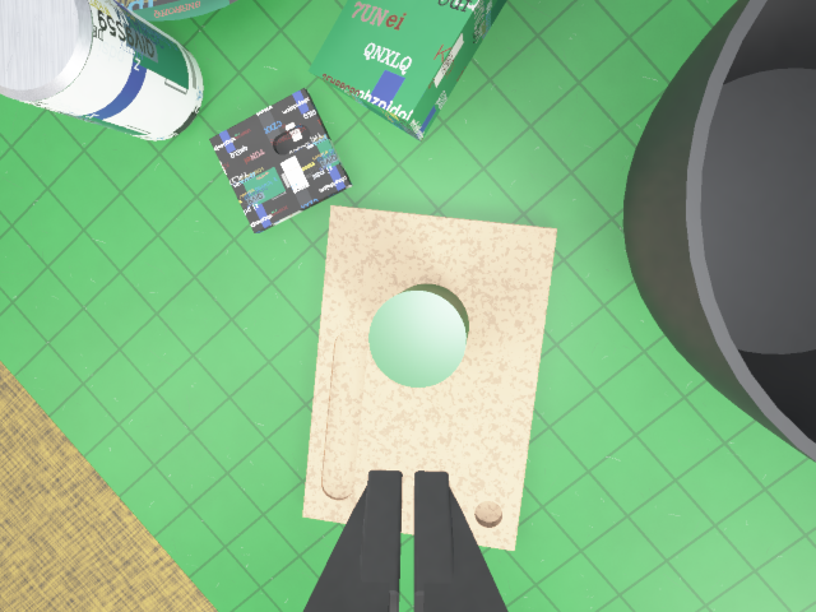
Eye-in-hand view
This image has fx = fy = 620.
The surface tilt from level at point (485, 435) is 0 deg.
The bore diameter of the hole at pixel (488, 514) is 1.8 cm.
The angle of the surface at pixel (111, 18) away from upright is 0 deg.
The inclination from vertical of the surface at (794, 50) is 16 deg.
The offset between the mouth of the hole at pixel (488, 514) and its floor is 0.8 cm.
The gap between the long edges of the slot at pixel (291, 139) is 1.3 cm.
